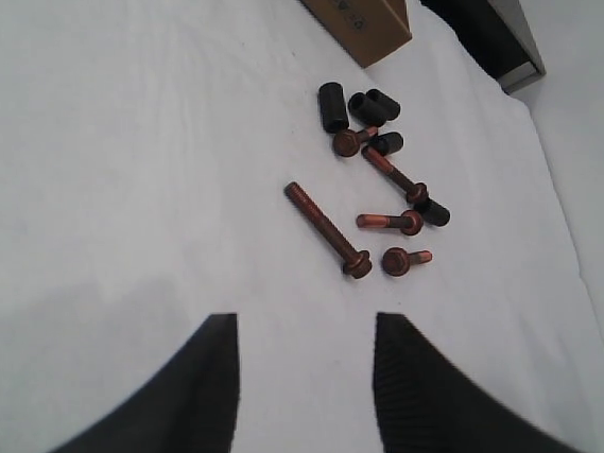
- delta depth pixel <399, 54> vs pixel <17, 368>?
- 37.8 centimetres.
- Between pixel <323, 50> and pixel <49, 445>, what's closest to the camera?
- Pixel <49, 445>.
- What is the depth value of pixel <175, 391>?
- 8.3 centimetres.
- How far do you reckon pixel <49, 445> is from pixel <116, 9>?
- 19.5 centimetres.
- Report the point-to-point distance between pixel <175, 391> and pixel <17, 368>.
- 10.9 centimetres.
- Report the depth value at pixel <126, 18>.
- 25.7 centimetres.
